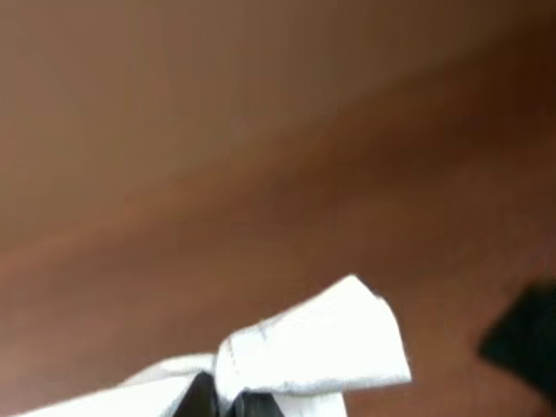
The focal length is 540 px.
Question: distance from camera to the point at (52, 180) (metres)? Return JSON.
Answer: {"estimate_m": 0.608}

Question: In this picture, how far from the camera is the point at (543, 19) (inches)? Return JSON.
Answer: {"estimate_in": 27.2}

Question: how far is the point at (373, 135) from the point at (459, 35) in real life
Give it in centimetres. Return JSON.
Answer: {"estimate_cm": 15.7}

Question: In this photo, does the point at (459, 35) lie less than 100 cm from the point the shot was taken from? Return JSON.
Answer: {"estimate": true}

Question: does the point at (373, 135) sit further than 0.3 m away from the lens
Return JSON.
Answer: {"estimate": true}

